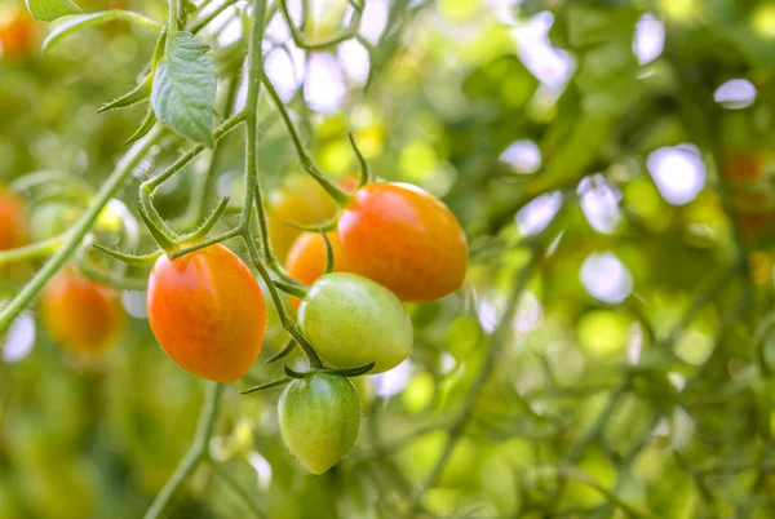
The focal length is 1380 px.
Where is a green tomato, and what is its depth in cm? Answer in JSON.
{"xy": [355, 323], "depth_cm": 41.4}
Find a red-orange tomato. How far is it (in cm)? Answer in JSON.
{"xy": [207, 313], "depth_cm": 41.1}
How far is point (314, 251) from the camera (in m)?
0.48
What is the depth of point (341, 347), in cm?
41.9
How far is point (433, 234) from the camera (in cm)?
44.6
